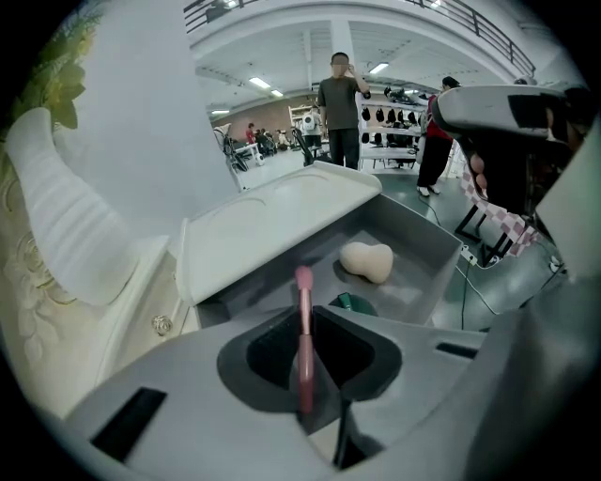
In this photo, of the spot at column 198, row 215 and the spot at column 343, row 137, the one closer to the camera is the spot at column 198, row 215.
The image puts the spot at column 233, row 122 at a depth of 3.53 m.
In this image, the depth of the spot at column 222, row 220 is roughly 0.16 m.
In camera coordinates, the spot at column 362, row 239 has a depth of 0.18 m.
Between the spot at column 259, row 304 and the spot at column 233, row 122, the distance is 5.50 m.
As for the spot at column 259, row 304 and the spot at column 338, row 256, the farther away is the spot at column 338, row 256.
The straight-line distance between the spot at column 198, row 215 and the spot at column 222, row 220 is 0.06 m.
